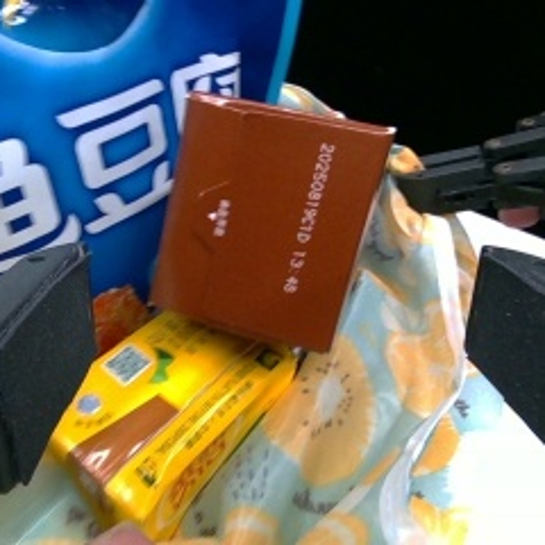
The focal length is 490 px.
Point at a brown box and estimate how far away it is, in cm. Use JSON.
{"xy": [280, 164], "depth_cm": 12.1}
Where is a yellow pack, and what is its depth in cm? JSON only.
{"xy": [185, 384], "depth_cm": 12.9}
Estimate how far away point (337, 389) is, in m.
0.15
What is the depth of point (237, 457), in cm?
13.4
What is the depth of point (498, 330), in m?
0.09
